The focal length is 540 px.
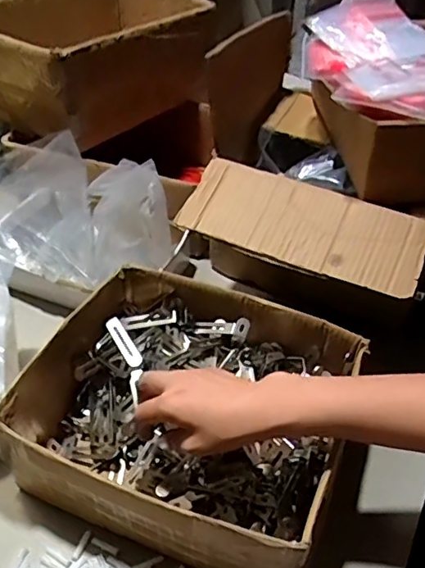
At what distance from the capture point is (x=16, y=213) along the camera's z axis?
80.6cm

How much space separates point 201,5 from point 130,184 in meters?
0.402

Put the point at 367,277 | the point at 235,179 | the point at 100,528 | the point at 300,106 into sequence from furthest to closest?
the point at 300,106 > the point at 235,179 > the point at 367,277 > the point at 100,528

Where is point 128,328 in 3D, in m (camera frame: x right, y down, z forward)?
(-0.099, 0.055, 0.659)

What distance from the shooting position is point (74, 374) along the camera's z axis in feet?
2.024

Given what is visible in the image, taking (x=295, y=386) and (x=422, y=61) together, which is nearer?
(x=295, y=386)

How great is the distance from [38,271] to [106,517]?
1.205 feet

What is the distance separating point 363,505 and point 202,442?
0.747 ft

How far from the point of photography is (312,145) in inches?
31.22

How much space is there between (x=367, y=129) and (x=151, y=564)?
19.76 inches

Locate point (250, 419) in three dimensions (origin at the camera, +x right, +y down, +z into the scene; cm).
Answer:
(3.2, 11.6, 45.4)

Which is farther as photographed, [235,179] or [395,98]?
[235,179]

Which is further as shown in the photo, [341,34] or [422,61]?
[341,34]

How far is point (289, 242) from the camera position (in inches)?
25.35

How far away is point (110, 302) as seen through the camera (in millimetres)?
669

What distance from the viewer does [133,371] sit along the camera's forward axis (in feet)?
2.013

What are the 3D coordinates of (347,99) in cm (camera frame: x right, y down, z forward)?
(15.1, -20.2, 61.3)

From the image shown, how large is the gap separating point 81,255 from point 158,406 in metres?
0.391

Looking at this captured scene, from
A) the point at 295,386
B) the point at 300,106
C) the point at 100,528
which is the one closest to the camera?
the point at 295,386

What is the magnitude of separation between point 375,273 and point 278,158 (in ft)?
1.015

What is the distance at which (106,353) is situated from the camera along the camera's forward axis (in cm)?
63.7

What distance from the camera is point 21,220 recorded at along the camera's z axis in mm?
807

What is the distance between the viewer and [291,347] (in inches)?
25.22
